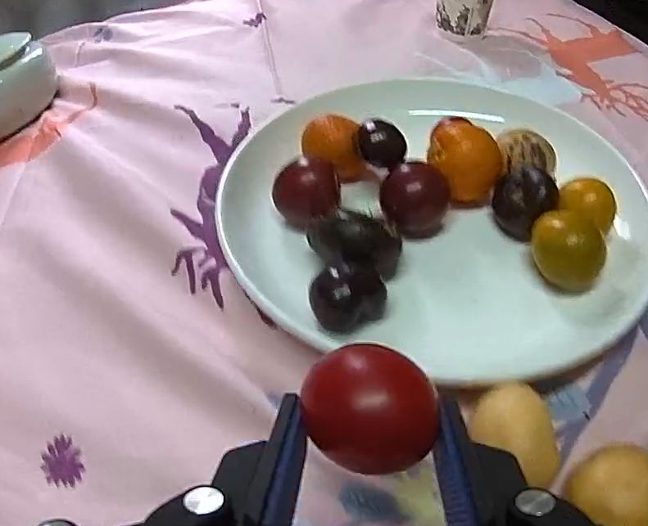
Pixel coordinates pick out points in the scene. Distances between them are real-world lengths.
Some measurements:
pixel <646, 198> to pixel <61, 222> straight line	15.2 in
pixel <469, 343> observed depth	9.1 in
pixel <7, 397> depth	9.1 in
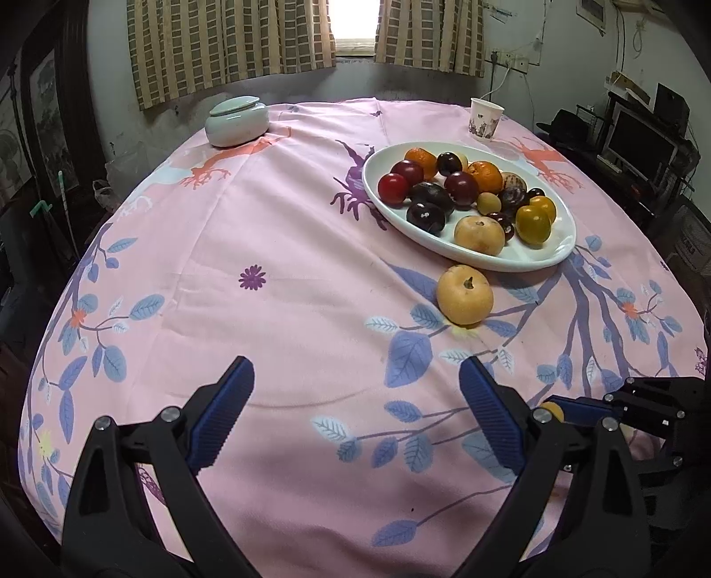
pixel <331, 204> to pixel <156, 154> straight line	52.3 in
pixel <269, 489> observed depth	4.5 in
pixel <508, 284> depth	8.5 in
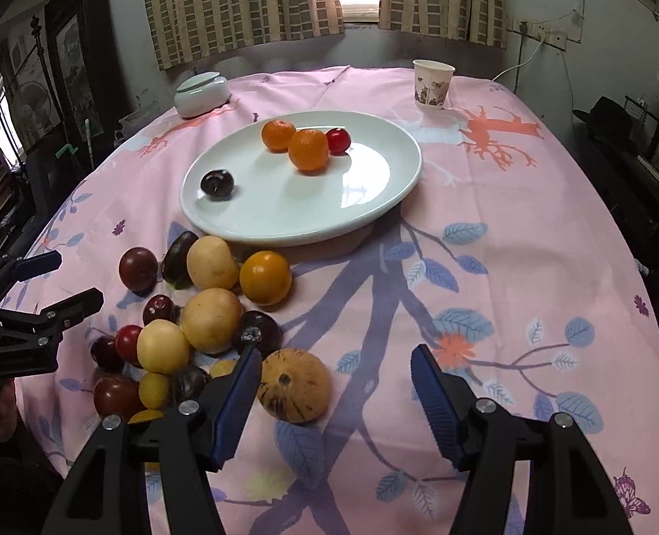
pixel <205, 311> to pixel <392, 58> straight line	47.0 in
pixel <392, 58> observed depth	35.8 in
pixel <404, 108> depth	16.4 in
